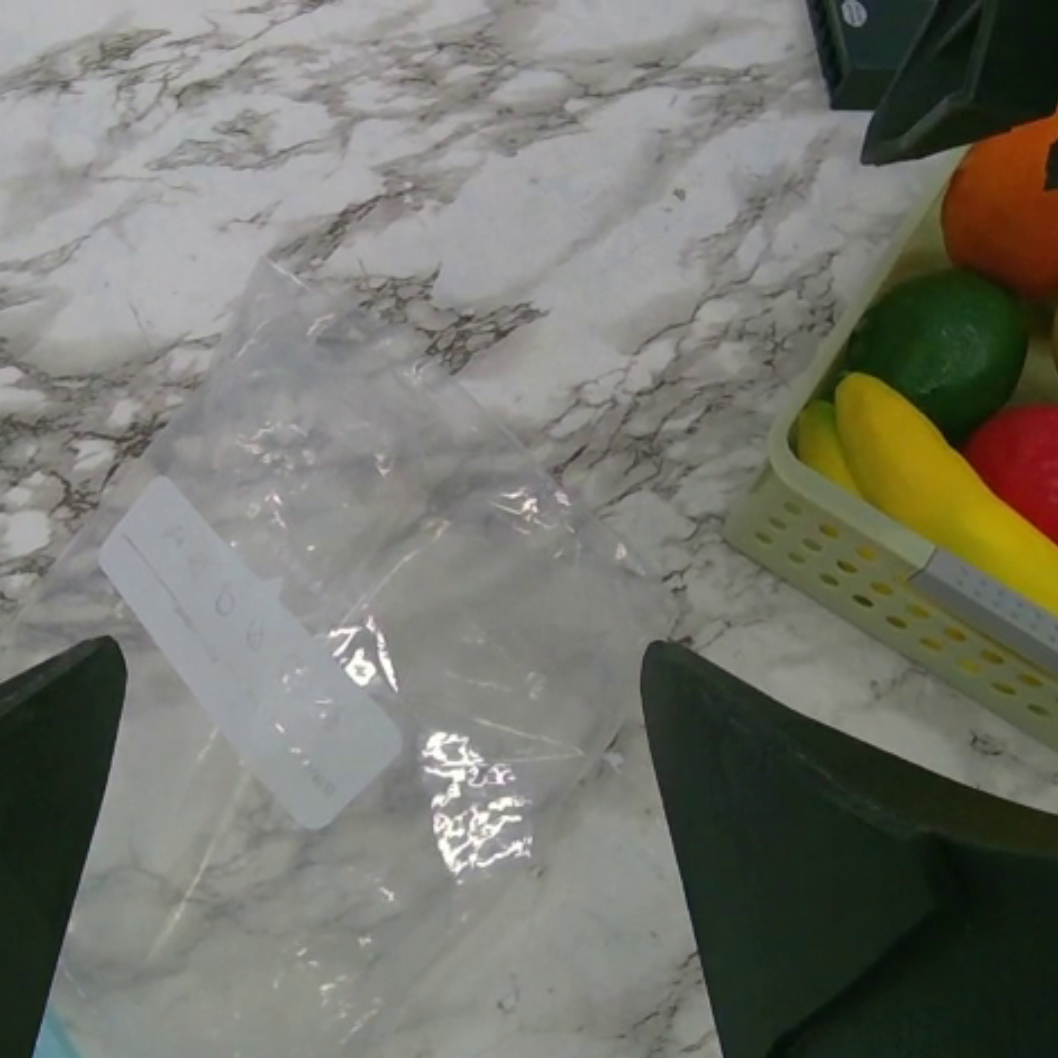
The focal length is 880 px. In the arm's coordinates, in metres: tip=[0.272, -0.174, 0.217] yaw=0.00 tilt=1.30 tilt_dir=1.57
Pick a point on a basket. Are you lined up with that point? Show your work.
Basket: pixel (993, 645)
Where the gripper would land if lowered vertically: (400, 819)
Offset right in the image ≈ 0.210 m
Offset up in the image ≈ 0.051 m
Image right, in the arm's axes = (cos(yaw), sin(yaw)) = (cos(0.00), sin(0.00)) = (1.000, 0.000)
Image up, in the arm's axes = (-sin(yaw), cos(yaw)) = (0.000, 1.000)
Move = offset right × image right + offset up × image up = 0.210 × (1.000, 0.000) + 0.051 × (0.000, 1.000) = (0.210, 0.051) m
Target = tip + move = (0.272, -0.174) + (0.210, 0.051) = (0.482, -0.123) m
Distance to move = √(0.210² + 0.051²) = 0.216 m
Lined up (within 0.02 m)? 0.216 ≥ 0.02, so no
